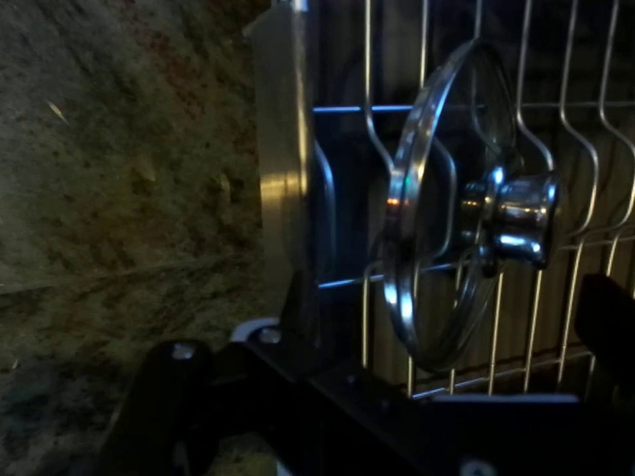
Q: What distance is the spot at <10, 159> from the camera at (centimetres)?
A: Approx. 24.3 centimetres.
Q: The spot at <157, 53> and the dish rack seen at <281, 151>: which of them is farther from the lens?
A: The spot at <157, 53>.
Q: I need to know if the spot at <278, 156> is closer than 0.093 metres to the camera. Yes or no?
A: No.
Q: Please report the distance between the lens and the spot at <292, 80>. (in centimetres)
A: Approx. 15.5 centimetres.
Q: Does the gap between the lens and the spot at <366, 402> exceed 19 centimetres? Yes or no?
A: No.
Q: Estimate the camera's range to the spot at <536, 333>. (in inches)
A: Approx. 12.8 inches.
